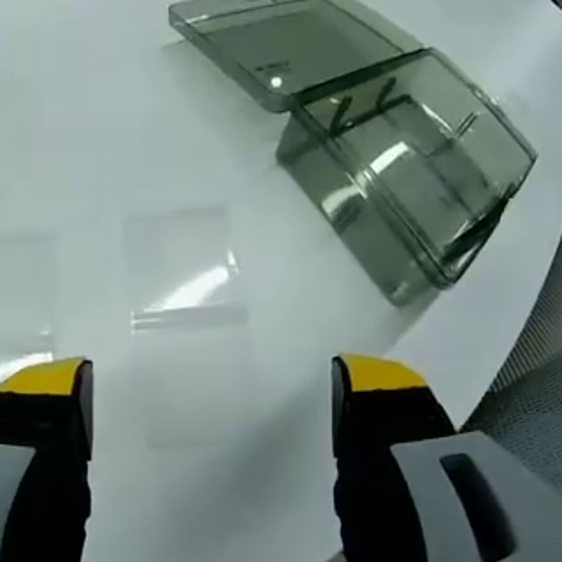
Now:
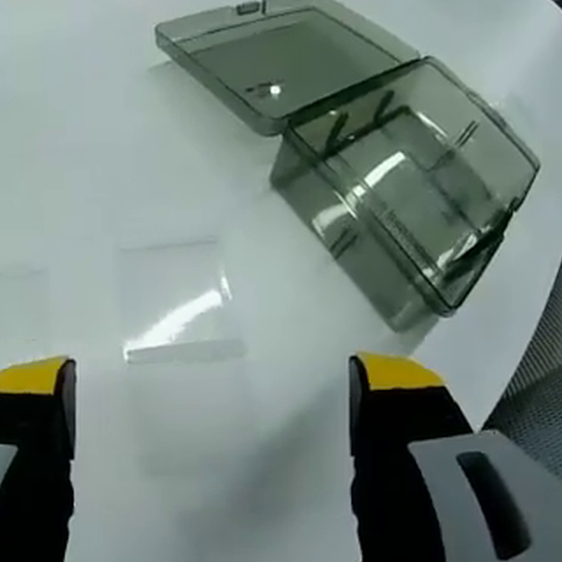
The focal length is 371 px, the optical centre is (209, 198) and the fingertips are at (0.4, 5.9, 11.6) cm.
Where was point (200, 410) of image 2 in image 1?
[203, 379]
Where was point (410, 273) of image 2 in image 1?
[413, 248]
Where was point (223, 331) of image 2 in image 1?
[228, 299]
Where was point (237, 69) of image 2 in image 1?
[247, 50]
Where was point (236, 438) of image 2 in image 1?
[237, 408]
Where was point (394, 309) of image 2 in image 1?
[394, 286]
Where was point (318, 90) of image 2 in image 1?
[324, 73]
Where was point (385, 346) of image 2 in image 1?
[383, 322]
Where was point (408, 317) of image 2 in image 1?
[407, 293]
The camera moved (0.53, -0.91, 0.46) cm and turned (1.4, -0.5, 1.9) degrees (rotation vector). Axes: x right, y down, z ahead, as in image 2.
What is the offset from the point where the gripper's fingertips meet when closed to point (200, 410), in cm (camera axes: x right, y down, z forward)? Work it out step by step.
Match in image 1: (203, 379)
Lens distortion: too large to triangulate
Estimated depth ≈ 13.7 cm
Right of the camera ≈ -0.4 cm
Down from the camera ≈ 8.9 cm
From the fingertips = (right, down, depth) - fingertips = (-0.4, 8.9, 13.7) - (0.4, 5.9, 11.6) = (-0.8, 3.0, 2.1) cm
If I closed now, would that point be between the fingertips? no
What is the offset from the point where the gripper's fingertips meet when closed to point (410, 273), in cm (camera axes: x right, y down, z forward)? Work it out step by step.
Match in image 1: (413, 248)
Lens distortion: too large to triangulate
Estimated depth ≈ 13.2 cm
Right of the camera ≈ 8.1 cm
Down from the camera ≈ 3.0 cm
From the fingertips = (right, down, depth) - fingertips = (8.1, 3.0, 13.2) - (0.4, 5.9, 11.6) = (7.7, -2.9, 1.6) cm
If I closed now, would that point be between the fingertips? no
